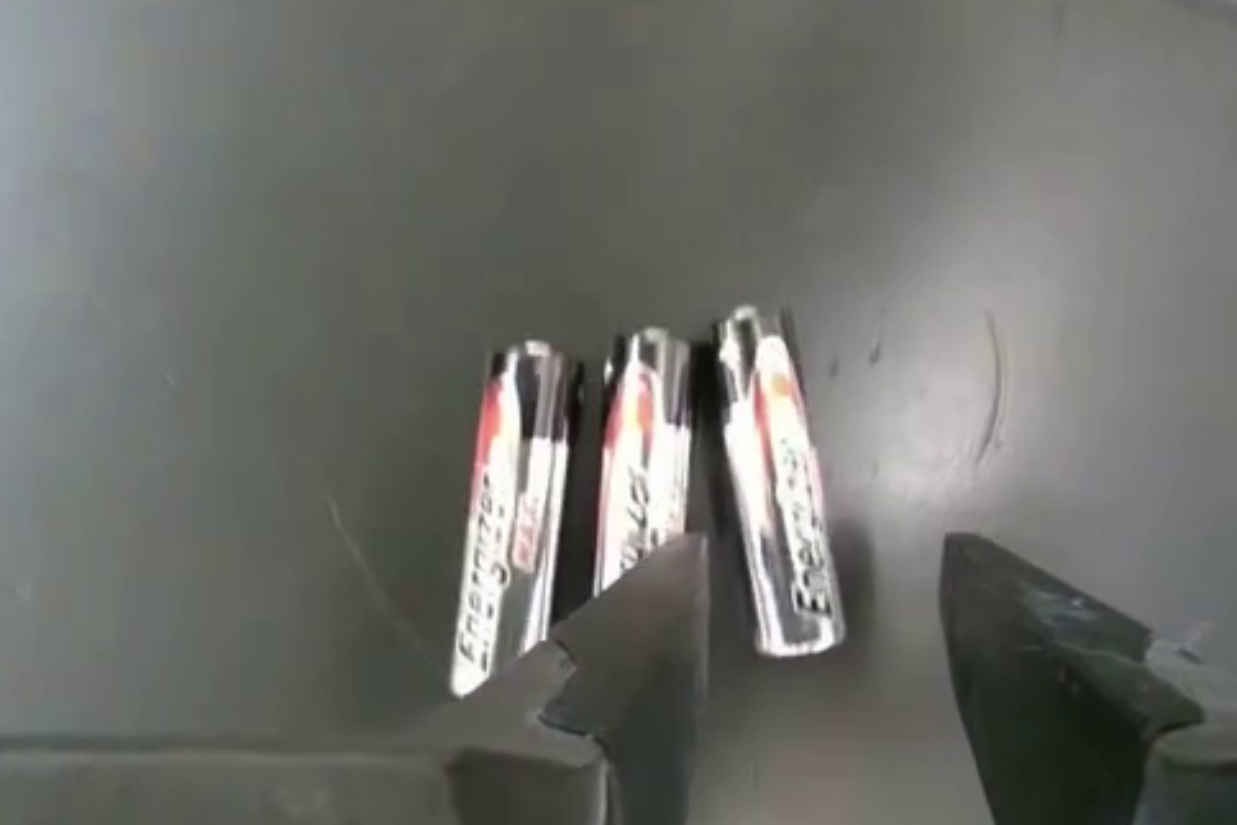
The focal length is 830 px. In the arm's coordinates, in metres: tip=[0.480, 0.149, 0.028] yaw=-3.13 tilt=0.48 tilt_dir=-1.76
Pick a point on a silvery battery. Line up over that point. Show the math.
Silvery battery: pixel (784, 539)
Spot straight below the gripper: (796, 564)
Error right in the image ~ -0.002 m
Error up in the image ~ 0.004 m
Image right, in the arm's axes = (cos(yaw), sin(yaw)) = (cos(-3.13), sin(-3.13)) = (-1.000, -0.012)
Image up, in the arm's axes = (-sin(yaw), cos(yaw)) = (0.012, -1.000)
Move = error right * image right + error up * image up = -0.002 * (-1.000, -0.012) + 0.004 * (0.012, -1.000) = (0.002, -0.004) m
Target = tip + move = (0.480, 0.149) + (0.002, -0.004) = (0.482, 0.145) m
Length of the move = sqrt(0.002**2 + (-0.004)**2) = 0.004 m
Lined up to begin with (within 0.02 m)? 0.004 < 0.02, so yes
